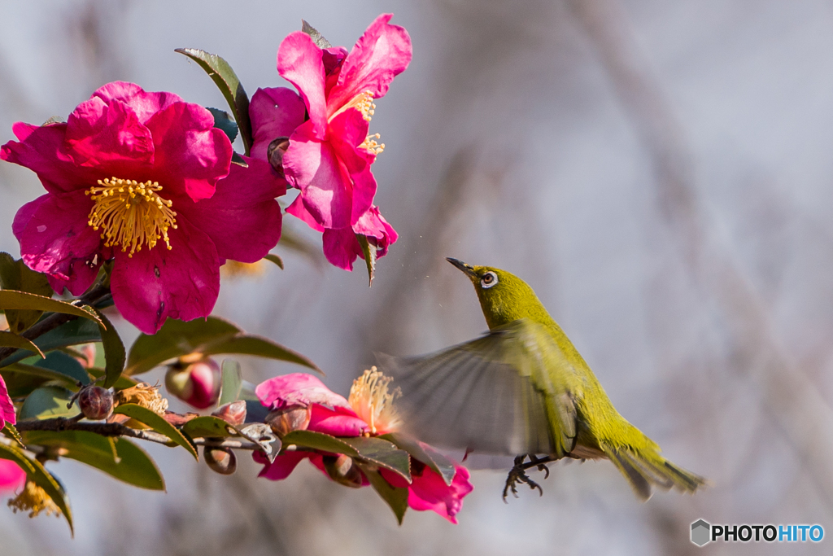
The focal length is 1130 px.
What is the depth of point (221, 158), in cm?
31.1
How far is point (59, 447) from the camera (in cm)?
36.0
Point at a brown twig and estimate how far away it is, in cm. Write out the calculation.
Position in the image: (125, 431)
Edges: (19, 422), (260, 447)
Span in the image = sqrt((260 - 19)^2 + (447 - 422)^2) = 242 px
True span ≈ 7.0 cm
Depth = focal length * true span / span in the image = 1130 * 7.0 / 242 = 32.7 cm
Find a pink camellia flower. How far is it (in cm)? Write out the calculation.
Position in the image: (332, 132)
Edges: (332, 262), (334, 49)
Span in the image = sqrt((334 - 332)^2 + (262 - 49)^2) = 213 px
True span ≈ 6.1 cm
Depth = focal length * true span / span in the image = 1130 * 6.1 / 213 = 32.4 cm
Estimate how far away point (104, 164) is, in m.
0.316
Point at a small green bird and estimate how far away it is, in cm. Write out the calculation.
Position in the image: (525, 395)
Edges: (380, 357), (697, 488)
Span in the image = sqrt((697 - 380)^2 + (488 - 357)^2) = 343 px
True span ≈ 12.8 cm
Depth = focal length * true span / span in the image = 1130 * 12.8 / 343 = 42.2 cm
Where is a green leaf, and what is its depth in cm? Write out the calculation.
Position in the image: (103, 455)
Edges: (27, 431), (163, 480)
Span in the image = sqrt((163 - 27)^2 + (480 - 431)^2) = 145 px
True span ≈ 4.7 cm
Depth = focal length * true span / span in the image = 1130 * 4.7 / 145 = 36.6 cm
